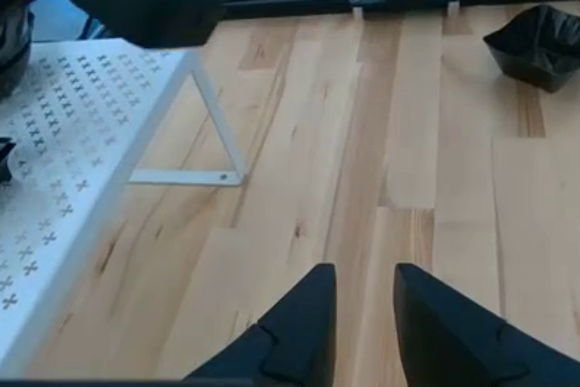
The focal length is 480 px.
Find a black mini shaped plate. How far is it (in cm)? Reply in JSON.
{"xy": [549, 40], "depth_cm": 44.3}
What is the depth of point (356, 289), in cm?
32.8
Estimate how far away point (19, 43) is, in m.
0.29
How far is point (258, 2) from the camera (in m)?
0.58
